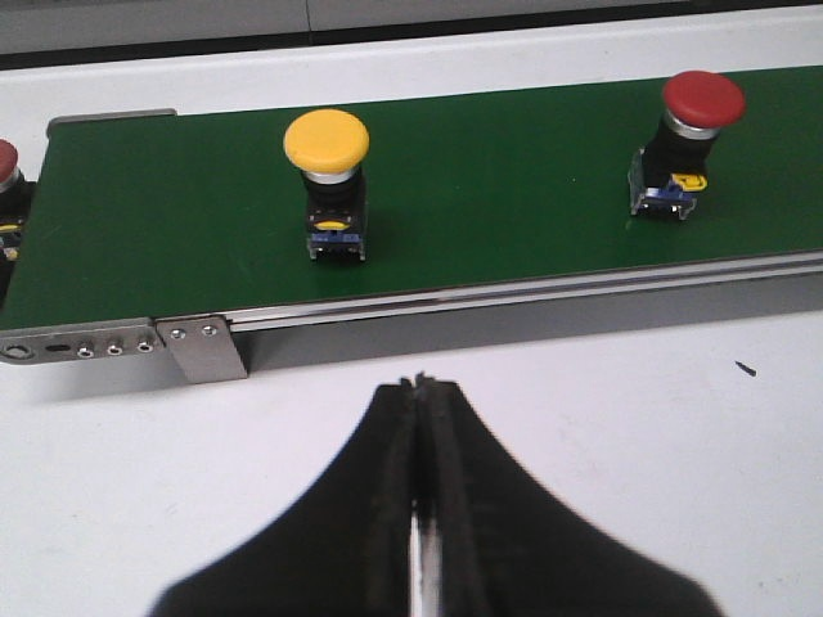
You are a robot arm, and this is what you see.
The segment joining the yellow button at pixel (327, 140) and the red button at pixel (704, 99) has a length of 0.18 metres.
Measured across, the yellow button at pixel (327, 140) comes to 0.04 metres.
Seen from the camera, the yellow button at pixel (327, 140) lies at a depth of 0.28 metres.
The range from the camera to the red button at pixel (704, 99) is 0.31 metres.
